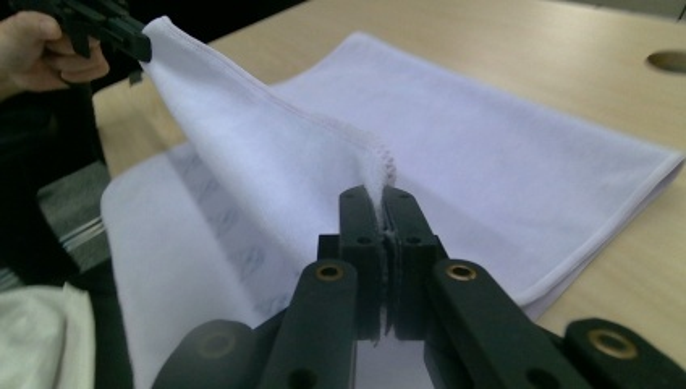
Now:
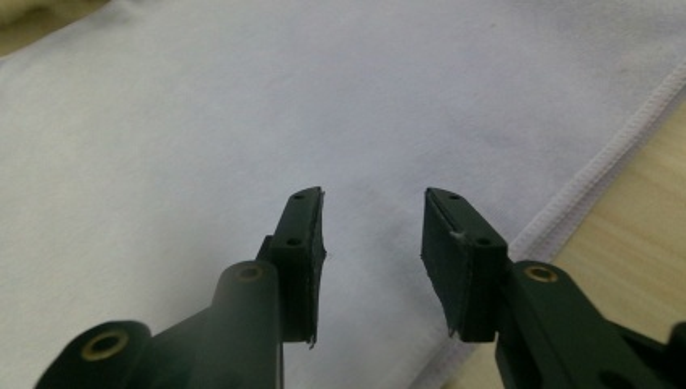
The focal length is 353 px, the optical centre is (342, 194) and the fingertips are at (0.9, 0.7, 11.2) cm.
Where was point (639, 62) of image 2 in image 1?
[615, 182]
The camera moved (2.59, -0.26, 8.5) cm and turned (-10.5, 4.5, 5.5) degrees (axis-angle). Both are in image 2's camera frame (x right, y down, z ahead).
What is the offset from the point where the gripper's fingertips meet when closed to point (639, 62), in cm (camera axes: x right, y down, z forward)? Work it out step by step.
Same point in image 1: (615, 182)
Lens distortion: small
Corrected for the turn = (615, 182) rotated by (10.5, -4.5, -5.5) degrees = (575, 94)
Disparity in x = 575 − 639 = -64 px
Pixels from centre = 575 − 342 = 233 px
Depth = (focal length × move right − pixels from centre × move ahead) ÷ disparity = (353 × 2.59 − 233 × 8.5) ÷ (-64) = (914.27 − 1980.5) ÷ (-64) = -1066.23 ÷ (-64) = 16.7 cm
Right of the camera ≈ 14.2 cm
Down from the camera ≈ -6.3 cm
Offset = (right, down, depth) − fingertips = (14.2, -6.3, 16.7) − (0.9, 0.7, 11.2) = (13.3, -7.0, 5.5) cm
Between the fingers? no
